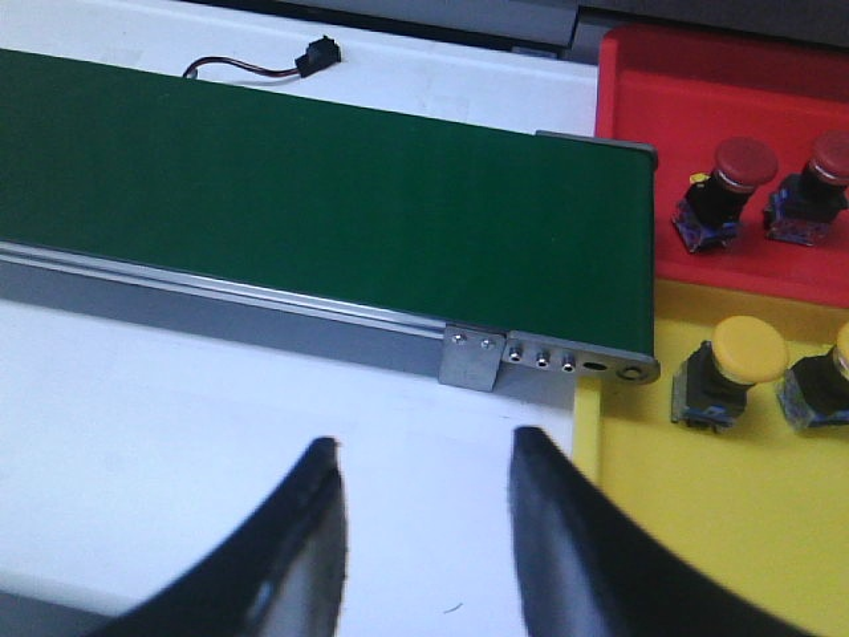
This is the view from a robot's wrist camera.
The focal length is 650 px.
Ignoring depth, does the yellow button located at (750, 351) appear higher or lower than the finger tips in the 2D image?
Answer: higher
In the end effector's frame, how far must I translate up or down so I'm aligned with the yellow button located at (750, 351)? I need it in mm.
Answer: down 70 millimetres
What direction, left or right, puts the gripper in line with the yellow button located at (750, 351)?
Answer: right
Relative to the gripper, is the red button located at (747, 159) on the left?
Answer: no
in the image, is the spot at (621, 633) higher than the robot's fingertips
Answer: no
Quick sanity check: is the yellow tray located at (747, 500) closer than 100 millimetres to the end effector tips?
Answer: no
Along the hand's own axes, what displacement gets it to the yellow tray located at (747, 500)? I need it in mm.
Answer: right 179 millimetres, down 162 millimetres and forward 210 millimetres
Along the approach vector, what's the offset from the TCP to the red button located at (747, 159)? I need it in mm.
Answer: about 315 millimetres
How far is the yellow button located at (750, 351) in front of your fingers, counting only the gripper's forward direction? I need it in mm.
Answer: about 209 millimetres
